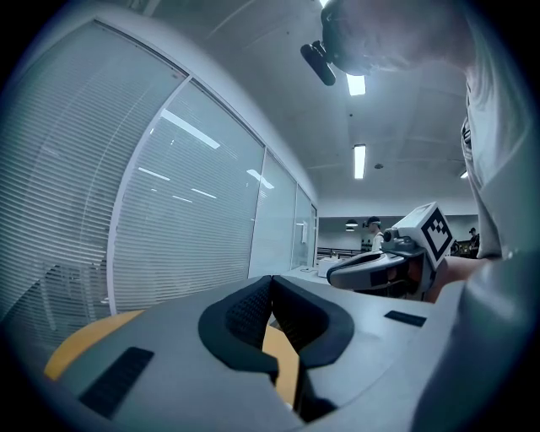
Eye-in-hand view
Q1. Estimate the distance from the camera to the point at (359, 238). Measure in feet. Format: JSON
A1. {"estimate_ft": 14.2}

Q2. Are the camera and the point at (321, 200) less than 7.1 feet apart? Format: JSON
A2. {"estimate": false}

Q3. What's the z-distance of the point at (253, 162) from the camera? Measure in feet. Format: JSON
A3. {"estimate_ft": 4.7}

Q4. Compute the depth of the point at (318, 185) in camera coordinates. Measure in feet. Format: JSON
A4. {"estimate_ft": 13.7}

